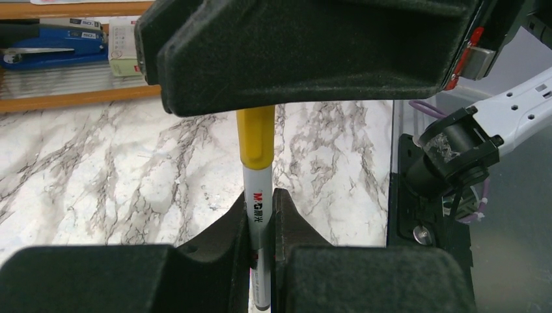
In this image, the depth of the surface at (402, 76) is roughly 87 mm.
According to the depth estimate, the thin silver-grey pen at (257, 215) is 101 mm from the camera.
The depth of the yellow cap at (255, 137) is 87 mm.
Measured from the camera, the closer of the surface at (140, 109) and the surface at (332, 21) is the surface at (332, 21).
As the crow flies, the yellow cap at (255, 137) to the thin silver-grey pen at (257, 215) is 30 mm.
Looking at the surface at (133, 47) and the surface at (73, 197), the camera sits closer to the surface at (73, 197).
